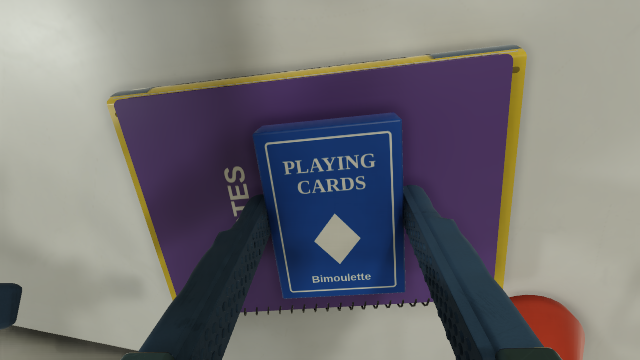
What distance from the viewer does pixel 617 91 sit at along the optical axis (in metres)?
0.200

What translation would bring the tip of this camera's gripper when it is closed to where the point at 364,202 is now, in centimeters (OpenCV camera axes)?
(1.3, -0.2, -1.7)

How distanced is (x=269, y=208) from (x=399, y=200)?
6.2 cm

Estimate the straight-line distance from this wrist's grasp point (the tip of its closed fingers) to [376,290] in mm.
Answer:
50

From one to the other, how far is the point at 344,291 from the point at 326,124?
0.089 m

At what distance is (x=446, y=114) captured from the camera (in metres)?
0.167

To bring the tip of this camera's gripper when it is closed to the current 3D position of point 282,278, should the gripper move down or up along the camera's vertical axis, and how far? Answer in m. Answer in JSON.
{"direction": "down", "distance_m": 0.039}

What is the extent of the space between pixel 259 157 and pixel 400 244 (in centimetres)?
8.0

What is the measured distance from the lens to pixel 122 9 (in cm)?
19.8

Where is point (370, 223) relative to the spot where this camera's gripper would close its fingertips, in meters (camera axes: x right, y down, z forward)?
(0.016, 0.008, -0.013)

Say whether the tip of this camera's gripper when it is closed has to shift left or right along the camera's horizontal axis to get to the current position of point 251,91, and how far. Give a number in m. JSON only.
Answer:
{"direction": "left", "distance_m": 0.044}

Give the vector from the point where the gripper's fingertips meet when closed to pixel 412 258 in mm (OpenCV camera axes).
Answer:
(50, 36, 31)

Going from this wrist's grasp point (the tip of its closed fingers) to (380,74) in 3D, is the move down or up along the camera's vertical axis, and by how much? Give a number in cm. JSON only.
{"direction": "up", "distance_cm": 6.7}

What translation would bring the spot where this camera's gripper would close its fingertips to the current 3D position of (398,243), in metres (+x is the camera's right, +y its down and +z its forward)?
(0.031, 0.018, -0.010)

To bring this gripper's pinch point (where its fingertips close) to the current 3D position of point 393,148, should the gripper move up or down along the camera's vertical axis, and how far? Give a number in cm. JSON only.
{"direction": "up", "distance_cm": 2.7}

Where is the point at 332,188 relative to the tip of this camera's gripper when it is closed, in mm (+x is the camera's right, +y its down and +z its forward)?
(-2, -9, -19)

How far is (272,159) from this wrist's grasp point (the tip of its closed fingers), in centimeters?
4.3

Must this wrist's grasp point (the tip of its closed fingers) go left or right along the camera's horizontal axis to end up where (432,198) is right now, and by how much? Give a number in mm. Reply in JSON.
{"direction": "right", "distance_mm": 57}

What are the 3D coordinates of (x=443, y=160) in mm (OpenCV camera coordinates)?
(68, -11, 176)

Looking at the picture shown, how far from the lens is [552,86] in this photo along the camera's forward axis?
20.1cm
